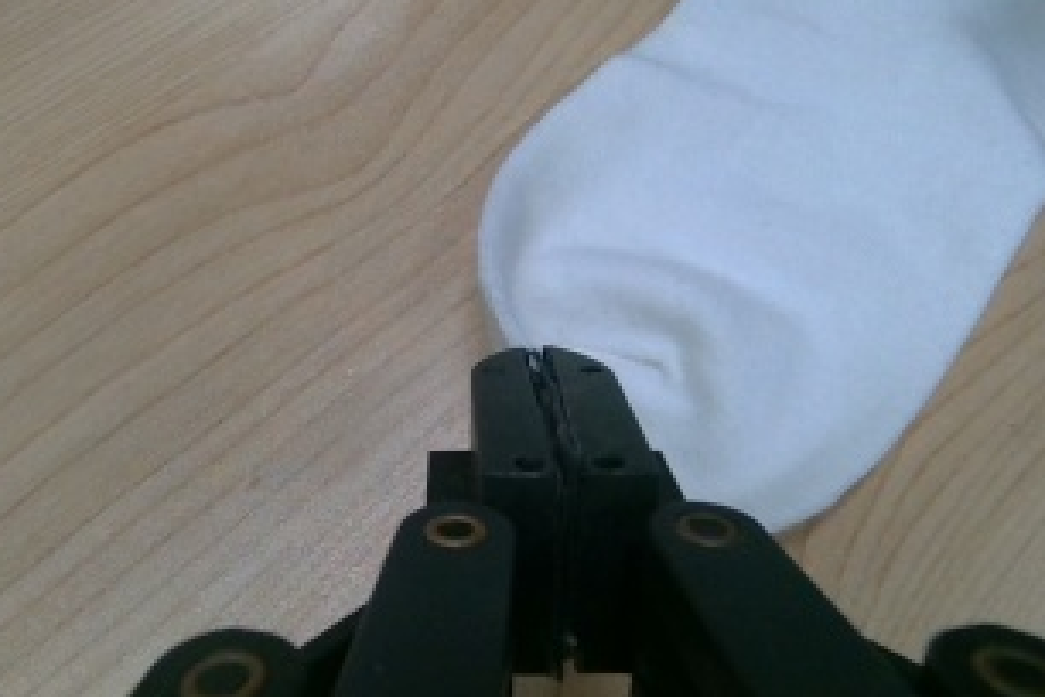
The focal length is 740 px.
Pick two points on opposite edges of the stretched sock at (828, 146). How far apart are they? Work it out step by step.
True size ≈ 8.0 cm
Endpoints: (663, 21), (1000, 278)
Size in the image = √((1000 − 663)² + (278 − 21)²) = 424 px
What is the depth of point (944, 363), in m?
0.119
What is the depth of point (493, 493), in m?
0.076
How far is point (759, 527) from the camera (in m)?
0.071
